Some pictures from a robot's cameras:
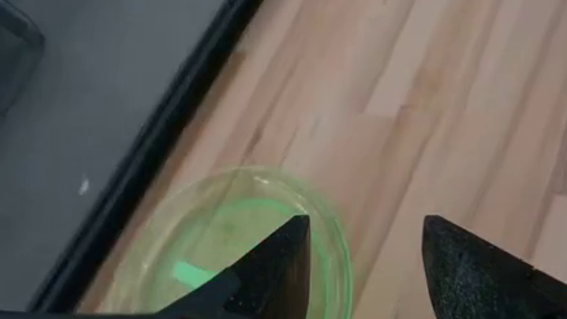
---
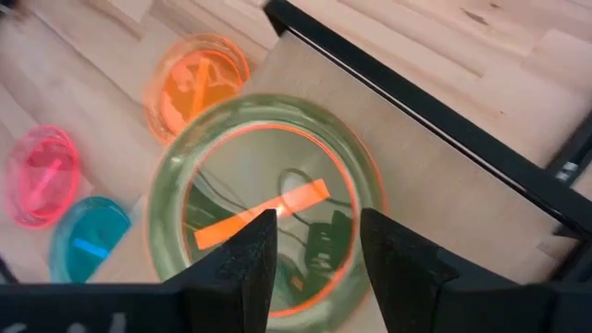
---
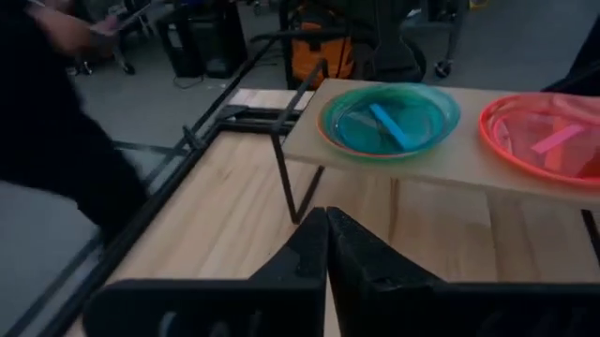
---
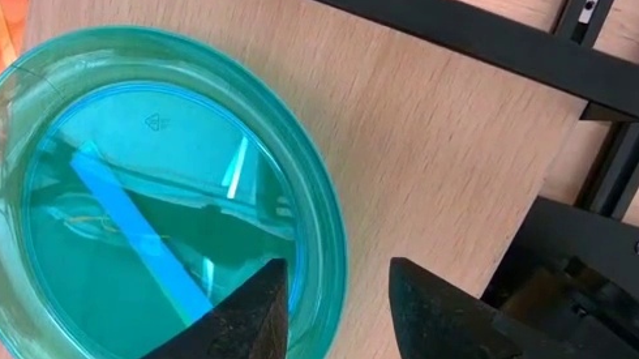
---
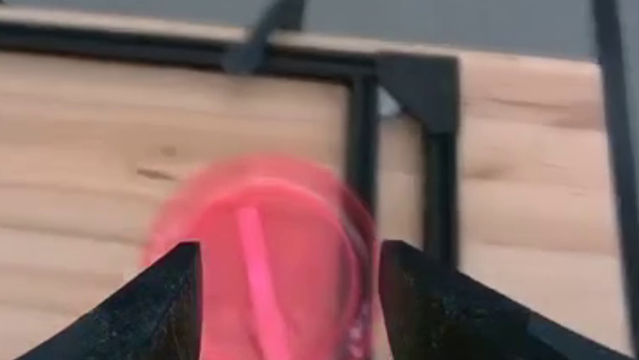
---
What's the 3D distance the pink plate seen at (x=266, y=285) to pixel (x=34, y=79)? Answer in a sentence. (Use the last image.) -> Taking depth into account, the pink plate seen at (x=266, y=285) and pixel (x=34, y=79) are 0.24m apart.
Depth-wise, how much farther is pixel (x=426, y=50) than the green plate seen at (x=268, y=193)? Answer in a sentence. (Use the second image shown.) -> The depth offset of pixel (x=426, y=50) relative to the green plate seen at (x=268, y=193) is 0.13m.
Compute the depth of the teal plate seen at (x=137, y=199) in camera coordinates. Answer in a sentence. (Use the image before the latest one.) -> Seen from the camera, the teal plate seen at (x=137, y=199) lies at a depth of 0.16m.
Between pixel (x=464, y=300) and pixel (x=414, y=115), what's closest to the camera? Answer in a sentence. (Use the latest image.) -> Out of pixel (x=464, y=300) and pixel (x=414, y=115), closest to the camera is pixel (x=464, y=300).
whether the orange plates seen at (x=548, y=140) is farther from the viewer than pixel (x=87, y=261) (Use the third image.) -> no
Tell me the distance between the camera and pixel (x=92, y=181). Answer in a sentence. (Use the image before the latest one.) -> From where the picture was taken, pixel (x=92, y=181) is about 0.16m away.
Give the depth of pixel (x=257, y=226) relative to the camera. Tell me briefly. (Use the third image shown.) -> Along the camera's viewing axis, pixel (x=257, y=226) is 0.49m out.
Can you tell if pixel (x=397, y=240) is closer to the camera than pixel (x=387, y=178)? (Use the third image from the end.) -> yes
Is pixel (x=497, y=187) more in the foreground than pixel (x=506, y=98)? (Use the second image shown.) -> yes
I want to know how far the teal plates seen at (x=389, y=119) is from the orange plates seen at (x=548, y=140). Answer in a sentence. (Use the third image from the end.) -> From the teal plates seen at (x=389, y=119) to the orange plates seen at (x=548, y=140) it is 0.17m.
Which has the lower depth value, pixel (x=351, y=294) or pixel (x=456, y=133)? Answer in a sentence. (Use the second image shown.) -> Of pixel (x=351, y=294) and pixel (x=456, y=133), the one in front from the camera's view is pixel (x=456, y=133).
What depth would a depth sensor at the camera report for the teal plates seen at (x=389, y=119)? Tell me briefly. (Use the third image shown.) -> The depth of the teal plates seen at (x=389, y=119) is 0.39m.
